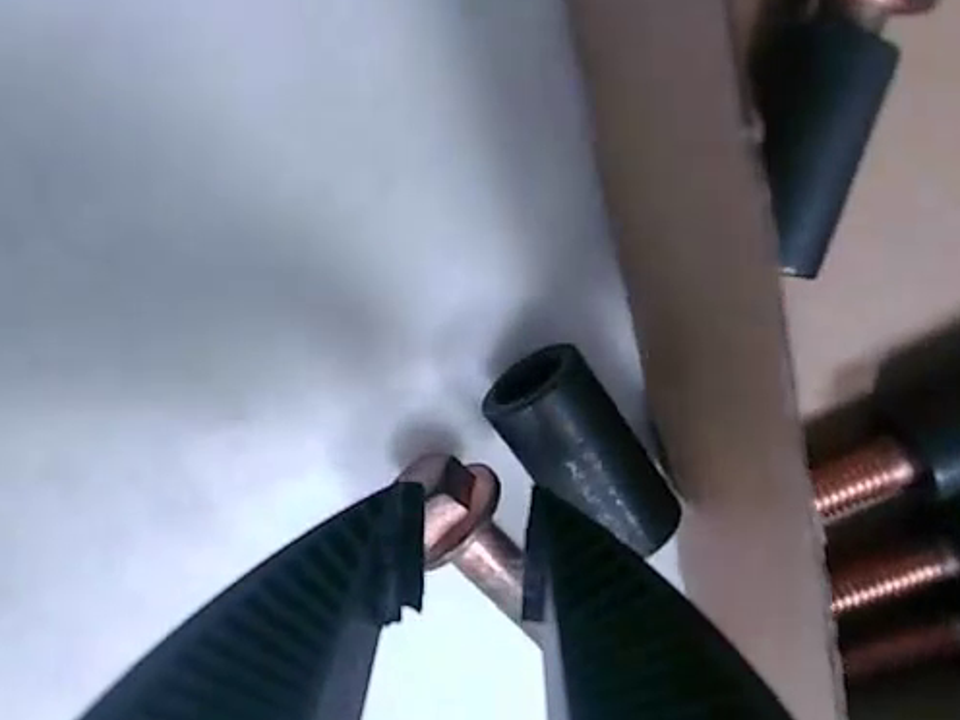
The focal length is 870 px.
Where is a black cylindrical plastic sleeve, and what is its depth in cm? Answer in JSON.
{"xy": [548, 407], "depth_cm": 14.0}
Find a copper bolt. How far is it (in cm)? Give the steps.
Location: (868, 477)
Opposite edges: (851, 452), (874, 503)
Apparent size = sqrt((874 - 851)^2 + (503 - 452)^2) = 56 px
Actual size ≈ 1.1 cm
Distance from the camera = focal length * actual size / apparent size = 870 * 1.1 / 56 = 17.1 cm
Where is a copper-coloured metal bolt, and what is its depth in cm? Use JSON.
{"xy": [463, 535], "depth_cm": 14.4}
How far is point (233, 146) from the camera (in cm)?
12.6
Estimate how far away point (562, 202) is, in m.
0.14
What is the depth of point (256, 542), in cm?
14.3
